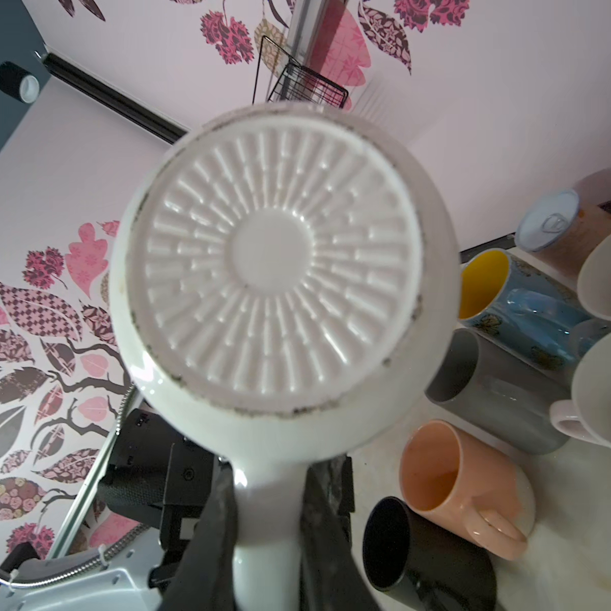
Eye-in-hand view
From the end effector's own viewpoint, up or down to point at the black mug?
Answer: For the jaws to point directly at the black mug, the camera frame direction is down.
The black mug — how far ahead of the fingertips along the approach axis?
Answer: The axial distance from the jaws to the black mug is 10.8 centimetres.
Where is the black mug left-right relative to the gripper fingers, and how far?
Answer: Compared with the fingertips, the black mug sits off to the side by 14.6 centimetres to the right.
